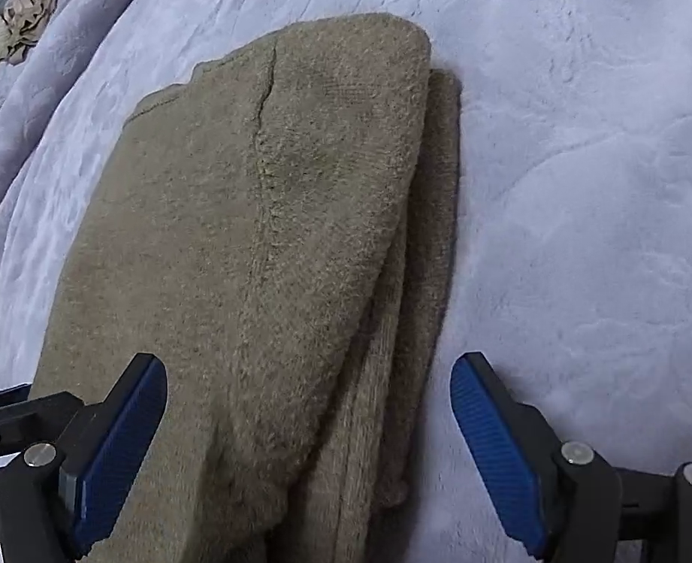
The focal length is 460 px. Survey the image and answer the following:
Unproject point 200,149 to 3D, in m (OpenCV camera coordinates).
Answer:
(-0.061, -0.055, 0.182)

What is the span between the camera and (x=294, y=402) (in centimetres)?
11.5

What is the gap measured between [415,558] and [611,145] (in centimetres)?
13.5

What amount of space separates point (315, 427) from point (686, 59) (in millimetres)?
160

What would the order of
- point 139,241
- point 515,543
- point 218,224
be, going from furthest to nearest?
point 139,241 → point 218,224 → point 515,543

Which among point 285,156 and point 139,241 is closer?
point 285,156

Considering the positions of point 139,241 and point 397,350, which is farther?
point 139,241

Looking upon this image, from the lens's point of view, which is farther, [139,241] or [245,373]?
[139,241]

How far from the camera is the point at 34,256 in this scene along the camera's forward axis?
384 millimetres

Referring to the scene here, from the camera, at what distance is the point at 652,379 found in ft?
0.324

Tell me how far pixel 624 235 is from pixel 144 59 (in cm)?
38.6

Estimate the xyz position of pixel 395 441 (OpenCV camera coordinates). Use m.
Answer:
(0.015, 0.047, 0.129)

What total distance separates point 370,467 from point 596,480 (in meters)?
0.060

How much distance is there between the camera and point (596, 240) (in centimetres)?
11.8

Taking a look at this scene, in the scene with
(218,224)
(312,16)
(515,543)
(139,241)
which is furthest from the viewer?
(312,16)

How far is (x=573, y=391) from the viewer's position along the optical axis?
0.363 ft

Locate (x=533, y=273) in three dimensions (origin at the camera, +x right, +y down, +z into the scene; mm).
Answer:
(54, -1, 127)

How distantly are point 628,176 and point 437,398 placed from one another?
0.086 m

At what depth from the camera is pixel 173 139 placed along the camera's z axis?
0.201 meters

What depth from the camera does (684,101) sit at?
0.349ft

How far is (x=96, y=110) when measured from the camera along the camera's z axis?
1.193 feet

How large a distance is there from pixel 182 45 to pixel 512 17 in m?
0.256

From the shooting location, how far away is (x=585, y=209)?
0.400 feet
